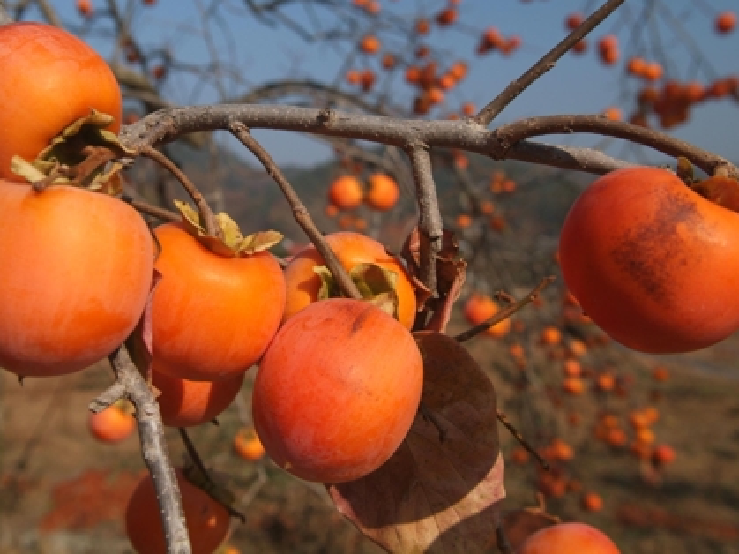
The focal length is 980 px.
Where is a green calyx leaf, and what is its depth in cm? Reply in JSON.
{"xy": [78, 157], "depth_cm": 33.4}
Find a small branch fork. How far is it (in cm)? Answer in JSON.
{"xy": [297, 209], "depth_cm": 34.9}
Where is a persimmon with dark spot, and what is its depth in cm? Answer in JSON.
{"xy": [337, 390], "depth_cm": 32.0}
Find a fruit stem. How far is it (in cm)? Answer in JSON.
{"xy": [187, 187], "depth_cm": 34.6}
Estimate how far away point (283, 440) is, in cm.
32.6
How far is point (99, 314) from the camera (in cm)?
30.1
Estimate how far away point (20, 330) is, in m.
0.30
